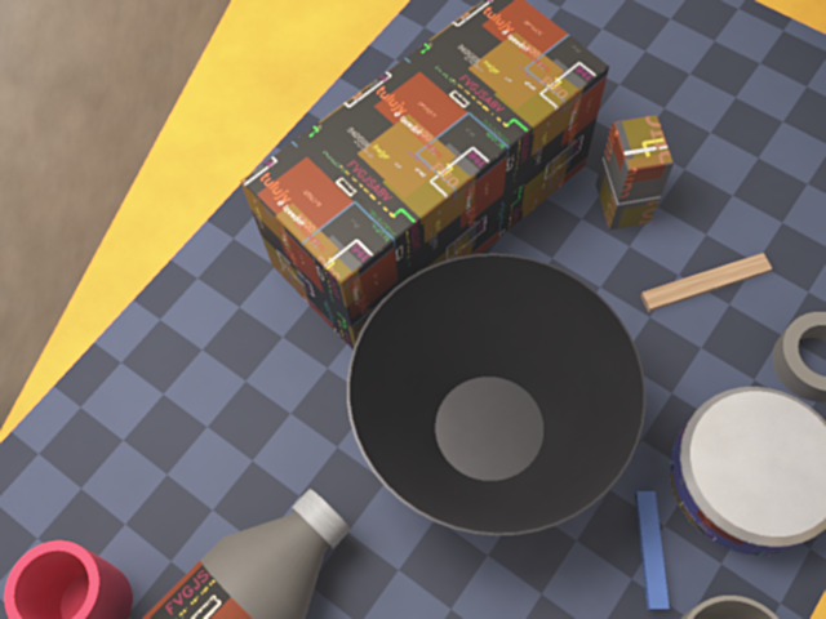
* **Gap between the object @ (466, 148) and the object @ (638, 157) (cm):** 1.4
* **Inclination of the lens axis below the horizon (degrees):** 65
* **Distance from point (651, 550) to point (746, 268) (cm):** 18.2
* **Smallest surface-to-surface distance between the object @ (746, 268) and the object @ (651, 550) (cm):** 11.0
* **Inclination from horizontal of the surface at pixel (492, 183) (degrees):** 90
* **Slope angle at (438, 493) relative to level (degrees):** 57
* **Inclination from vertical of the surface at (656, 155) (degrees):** 90
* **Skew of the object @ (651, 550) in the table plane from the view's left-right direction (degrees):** 89
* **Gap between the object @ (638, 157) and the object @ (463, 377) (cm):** 7.8
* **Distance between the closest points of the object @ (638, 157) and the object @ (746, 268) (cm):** 4.4
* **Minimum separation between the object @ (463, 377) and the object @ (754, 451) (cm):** 4.4
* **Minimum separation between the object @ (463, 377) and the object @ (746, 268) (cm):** 7.5
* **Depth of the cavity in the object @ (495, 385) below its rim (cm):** 7.1
